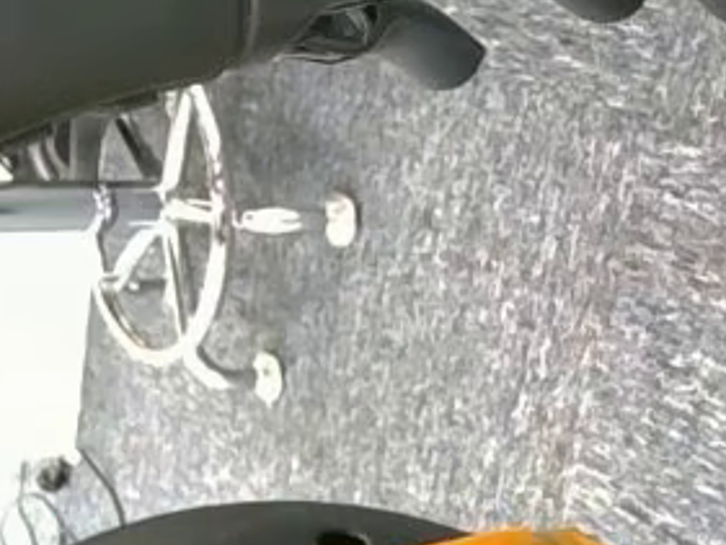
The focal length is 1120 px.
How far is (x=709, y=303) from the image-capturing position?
624 mm

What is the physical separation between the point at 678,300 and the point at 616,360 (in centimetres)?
6.4

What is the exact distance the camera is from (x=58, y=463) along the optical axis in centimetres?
138.6

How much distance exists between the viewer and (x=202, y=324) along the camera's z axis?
3.508 feet

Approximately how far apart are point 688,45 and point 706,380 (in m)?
0.195

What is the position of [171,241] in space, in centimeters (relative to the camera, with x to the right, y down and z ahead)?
(-16.7, -2.8, 107.9)

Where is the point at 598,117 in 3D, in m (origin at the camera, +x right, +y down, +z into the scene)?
(0.146, -0.096, 0.683)

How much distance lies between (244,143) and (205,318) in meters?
0.167

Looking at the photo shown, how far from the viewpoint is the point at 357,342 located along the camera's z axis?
900 millimetres

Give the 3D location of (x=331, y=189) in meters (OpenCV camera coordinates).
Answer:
(-0.021, -0.065, 0.914)

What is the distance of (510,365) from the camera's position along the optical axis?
76.4cm

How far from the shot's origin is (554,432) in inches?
28.93

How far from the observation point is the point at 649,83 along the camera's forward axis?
64.8cm

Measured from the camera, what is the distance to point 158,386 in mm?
1176

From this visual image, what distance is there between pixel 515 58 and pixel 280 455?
43.8 centimetres

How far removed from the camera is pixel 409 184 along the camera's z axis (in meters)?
0.834
